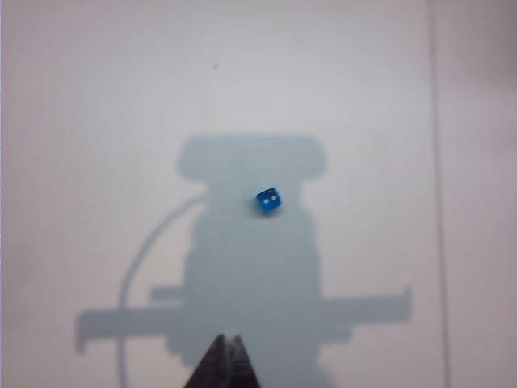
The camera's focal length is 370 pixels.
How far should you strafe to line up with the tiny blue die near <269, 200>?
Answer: right by 0.010 meters
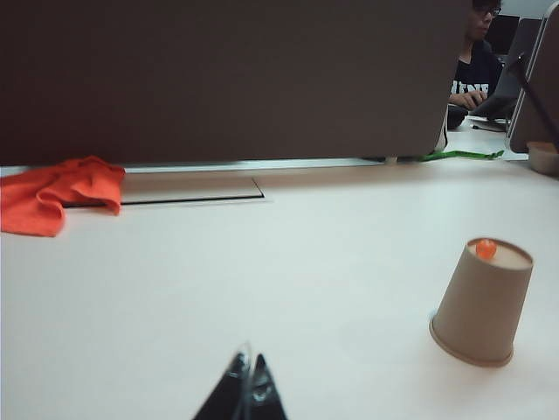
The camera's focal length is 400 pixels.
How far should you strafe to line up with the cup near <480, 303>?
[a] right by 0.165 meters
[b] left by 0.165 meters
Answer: a
